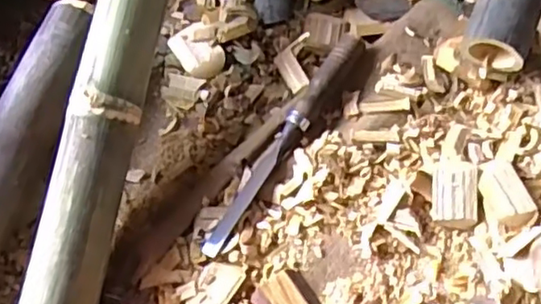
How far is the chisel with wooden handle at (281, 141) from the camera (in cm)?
56.9
